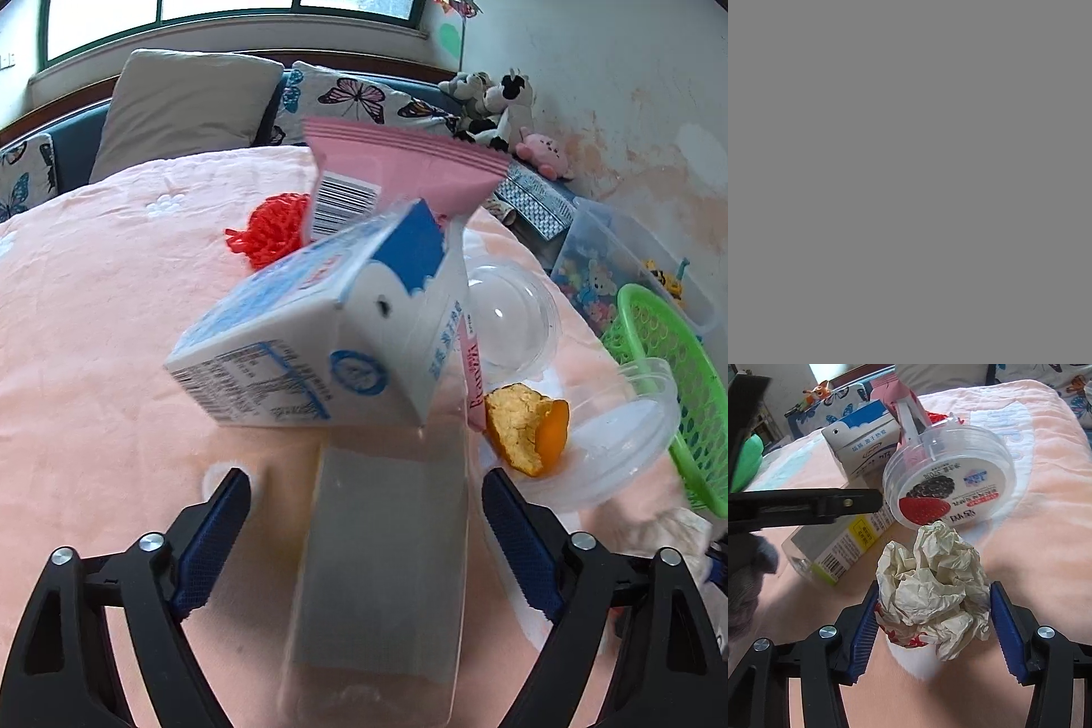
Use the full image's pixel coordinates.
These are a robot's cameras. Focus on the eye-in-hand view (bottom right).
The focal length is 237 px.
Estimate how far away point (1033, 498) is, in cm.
19.1
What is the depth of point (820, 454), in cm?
45.2
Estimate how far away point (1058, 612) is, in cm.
12.2
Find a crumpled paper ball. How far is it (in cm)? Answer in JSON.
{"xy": [931, 578], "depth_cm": 10.0}
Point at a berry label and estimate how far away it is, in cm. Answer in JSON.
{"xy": [950, 486], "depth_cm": 14.7}
